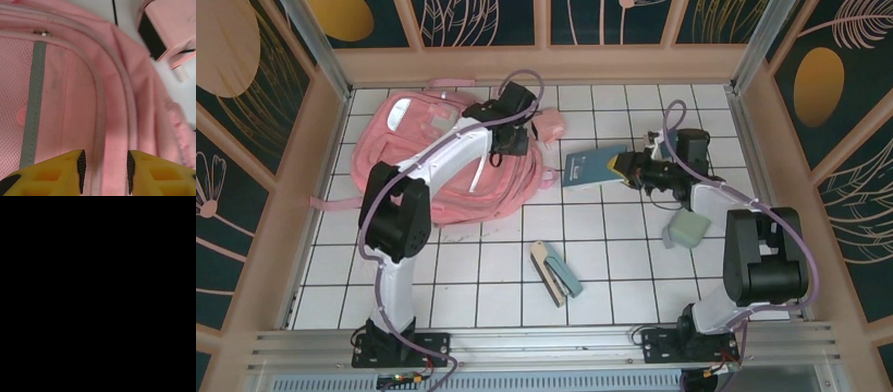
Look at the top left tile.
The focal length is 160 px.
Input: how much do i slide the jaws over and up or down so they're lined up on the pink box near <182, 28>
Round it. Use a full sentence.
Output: Aiming the tool tip at the pink box near <182, 28> without moving forward requires 7 cm right and 6 cm up.
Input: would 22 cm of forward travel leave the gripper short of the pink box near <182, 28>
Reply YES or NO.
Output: NO
